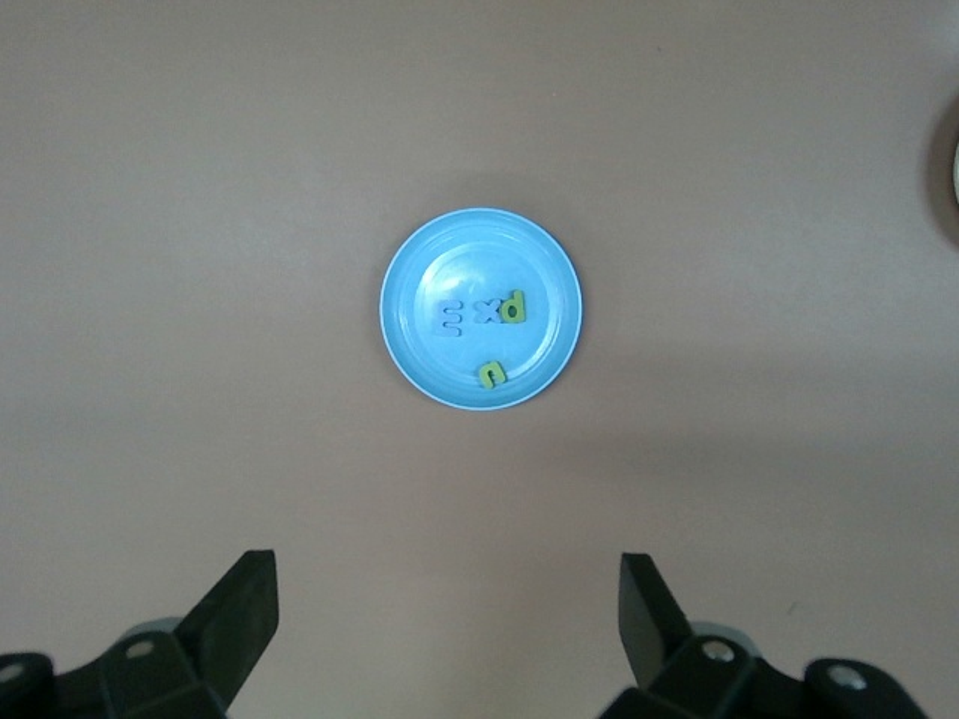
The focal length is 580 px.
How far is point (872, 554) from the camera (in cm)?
62.5
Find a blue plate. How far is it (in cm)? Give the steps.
Location: (481, 300)
Edge pixels: (480, 208), (480, 409)
Span in the image = 409 - 208 = 201 px
True span ~ 19.9 cm
Depth = focal length * true span / span in the image = 580 * 19.9 / 201 = 57.4 cm
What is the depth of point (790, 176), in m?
0.577
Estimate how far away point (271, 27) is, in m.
0.564
